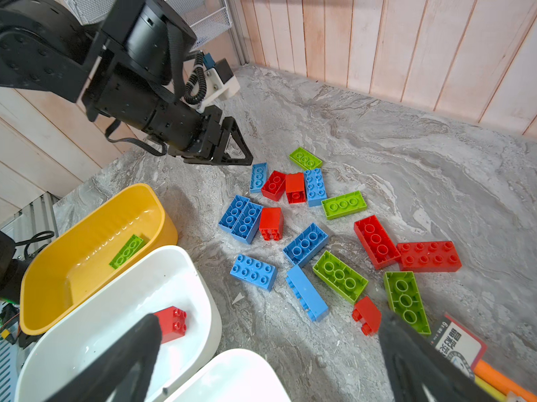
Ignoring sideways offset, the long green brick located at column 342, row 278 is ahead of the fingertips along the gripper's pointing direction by 15.4 cm.
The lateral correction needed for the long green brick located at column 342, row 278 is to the right.
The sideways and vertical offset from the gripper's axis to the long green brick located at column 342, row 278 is 10.0 cm to the right and 13.4 cm down.
